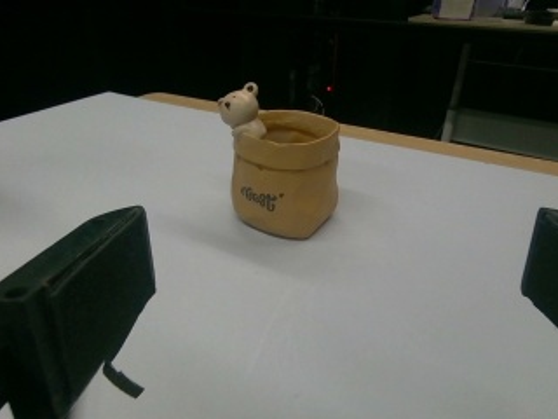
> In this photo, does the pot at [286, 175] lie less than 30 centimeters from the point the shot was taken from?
yes
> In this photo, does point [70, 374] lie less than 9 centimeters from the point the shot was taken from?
yes
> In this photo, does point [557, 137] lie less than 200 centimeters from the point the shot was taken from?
yes
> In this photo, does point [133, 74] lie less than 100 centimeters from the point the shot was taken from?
no
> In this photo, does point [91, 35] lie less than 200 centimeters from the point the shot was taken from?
yes
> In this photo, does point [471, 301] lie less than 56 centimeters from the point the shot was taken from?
yes
